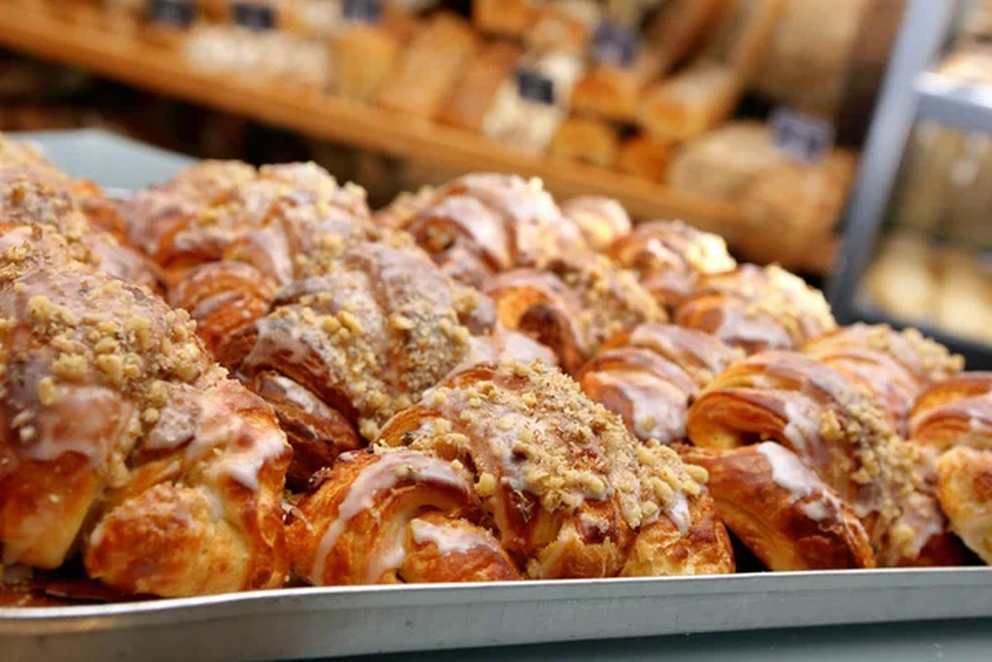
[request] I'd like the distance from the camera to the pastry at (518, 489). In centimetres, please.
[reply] about 52.4 centimetres
